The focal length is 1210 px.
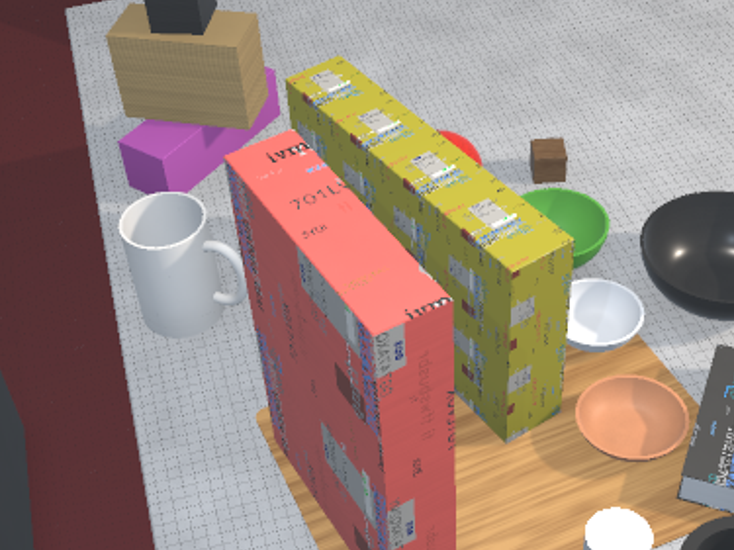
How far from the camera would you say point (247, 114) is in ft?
3.925

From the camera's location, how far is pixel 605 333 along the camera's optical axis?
3.437ft

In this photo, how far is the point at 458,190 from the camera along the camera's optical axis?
35.77 inches

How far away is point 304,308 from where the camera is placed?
757 millimetres

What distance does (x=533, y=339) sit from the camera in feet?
2.968

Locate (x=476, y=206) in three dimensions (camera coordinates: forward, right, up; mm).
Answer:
(894, 80, 50)

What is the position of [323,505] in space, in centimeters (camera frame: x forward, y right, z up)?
(92.2, -3.3, -17.8)

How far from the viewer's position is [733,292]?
1.077 meters

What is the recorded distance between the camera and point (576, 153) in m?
1.241

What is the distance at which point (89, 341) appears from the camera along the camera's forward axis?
214.4 cm

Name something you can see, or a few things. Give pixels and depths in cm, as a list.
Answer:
- bowl [601, 316]: 106.3 cm
- cube [549, 161]: 119.1 cm
